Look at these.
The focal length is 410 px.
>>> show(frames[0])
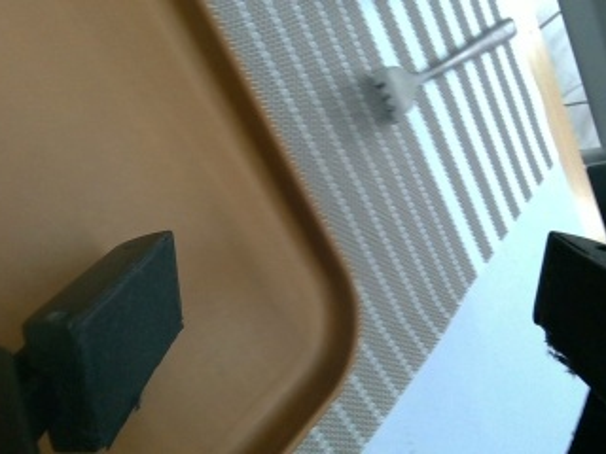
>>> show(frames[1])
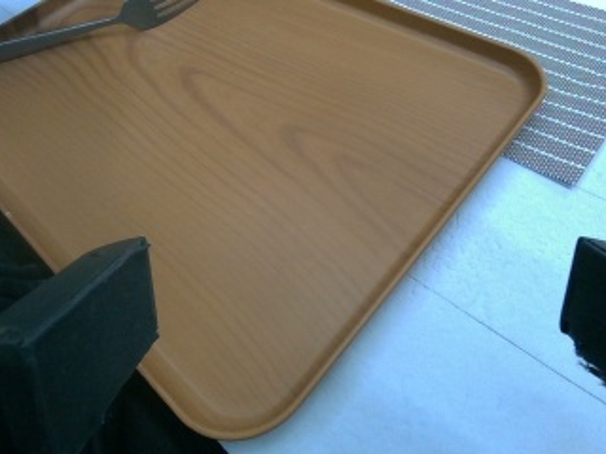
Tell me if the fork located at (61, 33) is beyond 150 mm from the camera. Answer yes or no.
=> Yes
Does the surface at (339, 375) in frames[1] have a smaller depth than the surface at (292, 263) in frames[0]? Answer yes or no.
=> No
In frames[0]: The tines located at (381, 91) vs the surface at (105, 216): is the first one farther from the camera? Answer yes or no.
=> Yes
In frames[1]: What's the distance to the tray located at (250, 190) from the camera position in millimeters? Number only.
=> 229
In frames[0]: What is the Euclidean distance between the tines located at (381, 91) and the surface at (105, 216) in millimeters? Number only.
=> 130
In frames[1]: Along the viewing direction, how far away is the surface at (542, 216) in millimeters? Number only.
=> 198
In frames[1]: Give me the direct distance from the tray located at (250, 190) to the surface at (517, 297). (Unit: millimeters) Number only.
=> 144
